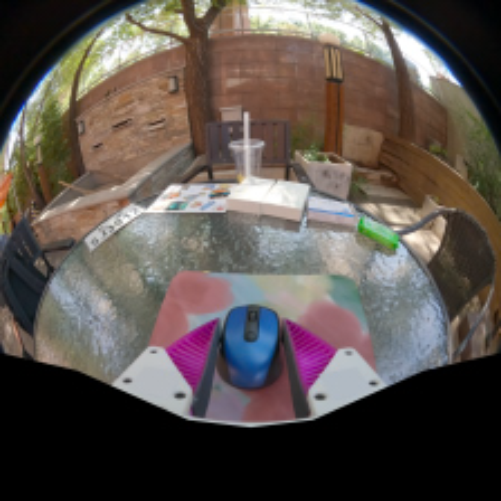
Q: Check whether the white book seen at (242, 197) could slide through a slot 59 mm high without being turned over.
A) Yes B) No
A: A
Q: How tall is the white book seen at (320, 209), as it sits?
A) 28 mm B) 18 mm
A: B
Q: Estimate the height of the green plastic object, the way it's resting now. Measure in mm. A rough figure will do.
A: 16 mm.
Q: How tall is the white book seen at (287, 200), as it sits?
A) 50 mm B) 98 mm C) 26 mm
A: C
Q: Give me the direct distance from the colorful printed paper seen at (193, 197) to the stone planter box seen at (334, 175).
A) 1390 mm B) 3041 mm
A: A
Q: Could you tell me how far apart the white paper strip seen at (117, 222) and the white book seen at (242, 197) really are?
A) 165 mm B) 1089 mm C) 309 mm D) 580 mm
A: C
